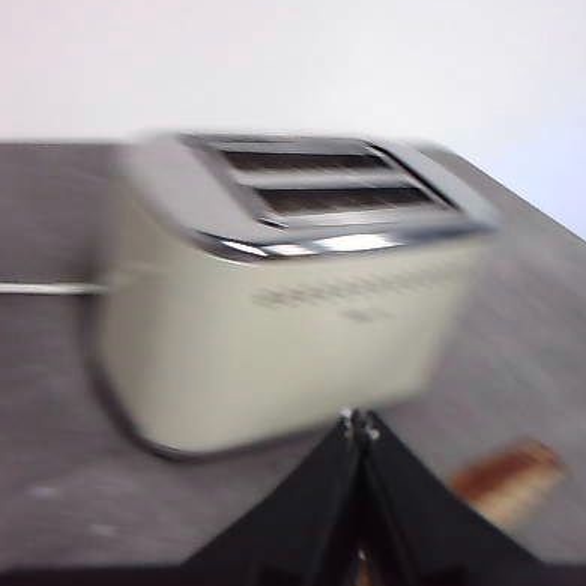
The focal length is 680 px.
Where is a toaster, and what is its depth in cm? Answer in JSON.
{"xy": [290, 277], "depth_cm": 38.0}
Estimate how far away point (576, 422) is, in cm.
62.1
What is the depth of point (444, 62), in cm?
109.6
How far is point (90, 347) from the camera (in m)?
0.519
